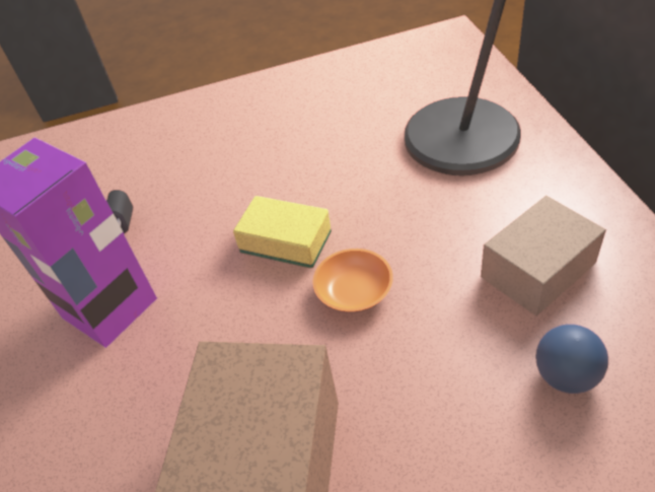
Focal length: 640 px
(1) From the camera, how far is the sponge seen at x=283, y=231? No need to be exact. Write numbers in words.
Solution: sixty-five centimetres
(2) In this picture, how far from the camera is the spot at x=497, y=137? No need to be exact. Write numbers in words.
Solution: seventy-four centimetres
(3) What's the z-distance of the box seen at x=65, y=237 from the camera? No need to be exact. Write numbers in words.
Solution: fifty-three centimetres
